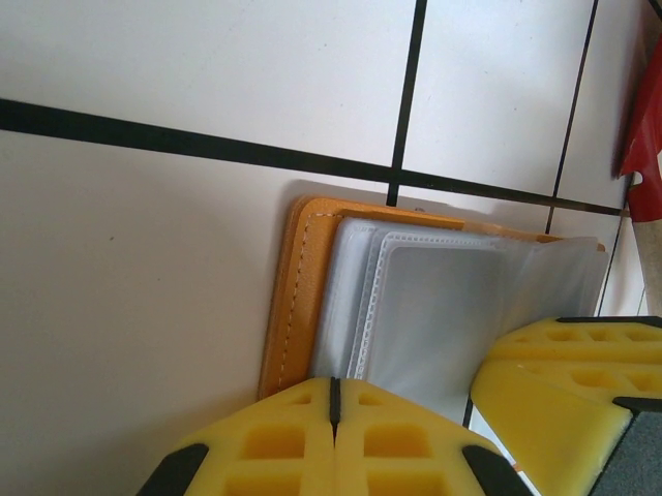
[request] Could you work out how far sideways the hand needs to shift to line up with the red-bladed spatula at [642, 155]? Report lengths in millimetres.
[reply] Roughly 160 millimetres to the right.
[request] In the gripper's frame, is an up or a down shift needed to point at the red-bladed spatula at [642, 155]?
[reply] You'd move up.
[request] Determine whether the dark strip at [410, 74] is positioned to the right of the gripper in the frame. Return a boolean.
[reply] true
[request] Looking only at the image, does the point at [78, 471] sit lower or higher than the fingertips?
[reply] In the image, the point at [78, 471] appears lower than the fingertips.
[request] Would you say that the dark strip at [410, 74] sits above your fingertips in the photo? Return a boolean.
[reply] True.
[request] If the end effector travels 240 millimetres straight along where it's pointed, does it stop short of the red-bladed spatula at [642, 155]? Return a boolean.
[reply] false
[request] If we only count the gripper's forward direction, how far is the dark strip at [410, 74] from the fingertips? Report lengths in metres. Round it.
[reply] Around 0.04 metres to go.
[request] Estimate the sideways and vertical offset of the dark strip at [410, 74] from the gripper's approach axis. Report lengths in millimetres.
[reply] It's 18 millimetres to the right and 67 millimetres up.
